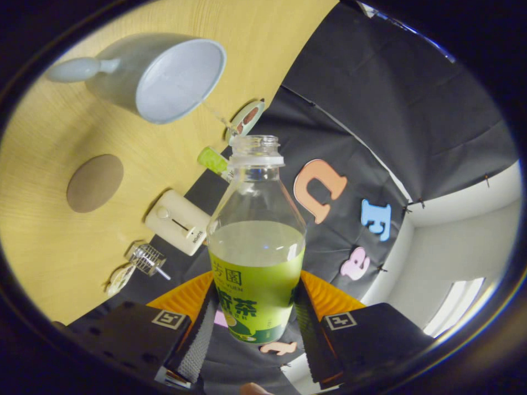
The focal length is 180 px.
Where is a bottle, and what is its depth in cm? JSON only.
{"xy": [256, 227], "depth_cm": 8.9}
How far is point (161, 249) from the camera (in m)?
0.641
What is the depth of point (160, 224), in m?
0.401
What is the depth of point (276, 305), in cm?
9.6
